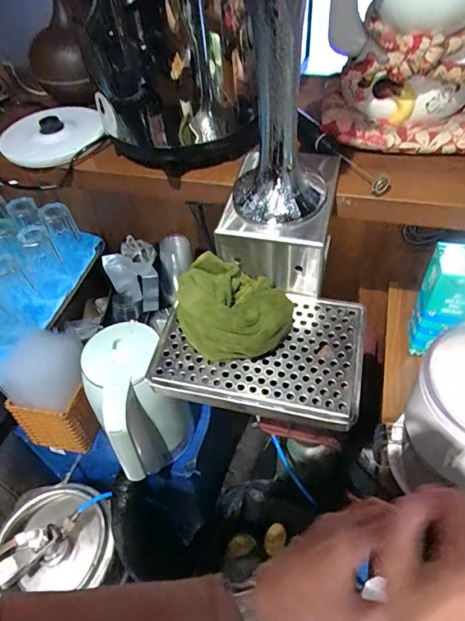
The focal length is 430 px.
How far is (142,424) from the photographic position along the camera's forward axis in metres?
0.709

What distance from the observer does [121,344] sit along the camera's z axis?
27.27 inches

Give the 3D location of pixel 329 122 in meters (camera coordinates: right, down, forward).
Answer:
(0.127, -0.245, 0.559)

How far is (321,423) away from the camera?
17.49 inches

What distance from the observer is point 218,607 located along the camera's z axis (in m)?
0.322

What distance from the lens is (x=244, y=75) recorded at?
1.826 feet

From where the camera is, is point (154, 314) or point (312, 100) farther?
point (154, 314)

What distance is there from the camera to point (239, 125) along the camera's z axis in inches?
23.08

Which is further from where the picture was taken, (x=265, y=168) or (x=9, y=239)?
(x=9, y=239)

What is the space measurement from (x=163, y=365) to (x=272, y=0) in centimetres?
36.2

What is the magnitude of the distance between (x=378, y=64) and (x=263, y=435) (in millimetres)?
798

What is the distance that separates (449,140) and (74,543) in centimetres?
95.0

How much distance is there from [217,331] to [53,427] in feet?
1.559

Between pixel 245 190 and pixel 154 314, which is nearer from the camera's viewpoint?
pixel 245 190

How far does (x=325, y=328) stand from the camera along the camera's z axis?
51.2 cm

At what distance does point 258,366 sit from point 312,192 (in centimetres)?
20.8

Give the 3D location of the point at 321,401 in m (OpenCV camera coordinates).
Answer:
(0.095, 0.098, 0.461)

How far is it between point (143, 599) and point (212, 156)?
0.515 meters

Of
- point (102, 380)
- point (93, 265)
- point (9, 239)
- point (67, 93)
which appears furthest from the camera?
point (93, 265)

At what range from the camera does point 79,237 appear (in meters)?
0.986

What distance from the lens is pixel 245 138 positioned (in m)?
0.606

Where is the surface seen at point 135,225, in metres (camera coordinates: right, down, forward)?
(-0.219, -0.190, 0.967)

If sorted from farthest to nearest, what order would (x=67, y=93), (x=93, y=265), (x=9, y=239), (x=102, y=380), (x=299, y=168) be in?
(x=93, y=265)
(x=9, y=239)
(x=67, y=93)
(x=102, y=380)
(x=299, y=168)
